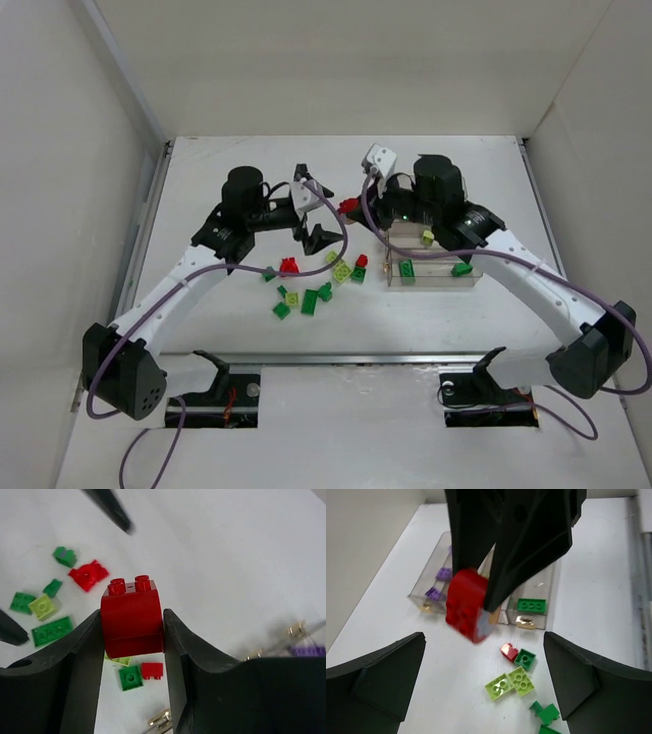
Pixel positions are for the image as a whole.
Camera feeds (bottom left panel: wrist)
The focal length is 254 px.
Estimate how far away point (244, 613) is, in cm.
42.7
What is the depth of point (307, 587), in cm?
44.3
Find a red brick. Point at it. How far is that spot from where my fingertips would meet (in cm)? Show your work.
Where the fingertips would meet: pixel (135, 614), depth ≈ 14.9 cm
Red brick: pixel (130, 612), depth ≈ 13.2 cm
Forward = object depth − fingertip depth = 13.2 − 14.9 = -1.7 cm
Right of the fingertips ≈ -0.2 cm
Down from the fingertips ≈ -0.3 cm
Distance = √(forward² + right² + down²) = √((-1.7)² + (-0.2)² + (-0.3)²) = 1.7 cm
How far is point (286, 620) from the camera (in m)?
0.423
